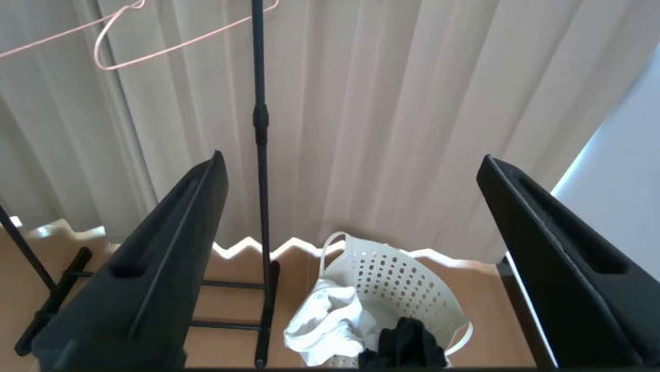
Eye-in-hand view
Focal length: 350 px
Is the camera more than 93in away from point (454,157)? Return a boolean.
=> False
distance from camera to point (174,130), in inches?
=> Around 44.2in.
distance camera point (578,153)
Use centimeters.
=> Its depth is about 112.1cm.
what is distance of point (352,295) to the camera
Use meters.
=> 1.002m or so.
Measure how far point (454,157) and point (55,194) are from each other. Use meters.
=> About 1.460m apart.
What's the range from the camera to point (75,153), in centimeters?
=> 113.5cm or so.
